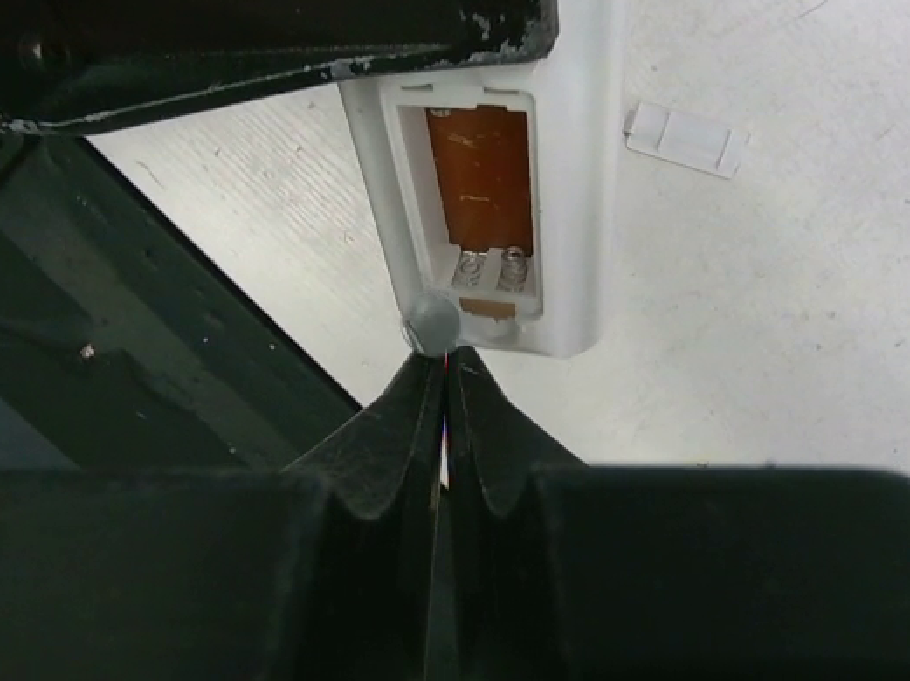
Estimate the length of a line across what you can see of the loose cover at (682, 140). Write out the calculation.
Real span ≈ 2.3 cm
Endpoints: (676, 163), (690, 114)
Apparent span = √((690 − 676)² + (163 − 114)²) = 51 px
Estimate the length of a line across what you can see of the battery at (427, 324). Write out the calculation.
Real span ≈ 1.2 cm
Endpoints: (402, 324), (460, 324)
Apparent span = 460 − 402 = 58 px
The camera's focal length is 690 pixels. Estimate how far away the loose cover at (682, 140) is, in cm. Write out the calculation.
Distance = focal length × real span ÷ apparent span = 690 × 2.3 ÷ 51 = 31.1 cm
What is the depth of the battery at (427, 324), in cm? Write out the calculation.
Distance = focal length × real span ÷ apparent span = 690 × 1.2 ÷ 58 = 14.3 cm
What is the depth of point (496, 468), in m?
0.078
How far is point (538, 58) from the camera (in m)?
0.092
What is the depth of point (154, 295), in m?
0.349
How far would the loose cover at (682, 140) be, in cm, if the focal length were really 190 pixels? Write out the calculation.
Distance = focal length × real span ÷ apparent span = 190 × 2.3 ÷ 51 = 8.6 cm
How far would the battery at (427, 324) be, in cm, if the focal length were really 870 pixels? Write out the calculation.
Distance = focal length × real span ÷ apparent span = 870 × 1.2 ÷ 58 = 18.0 cm
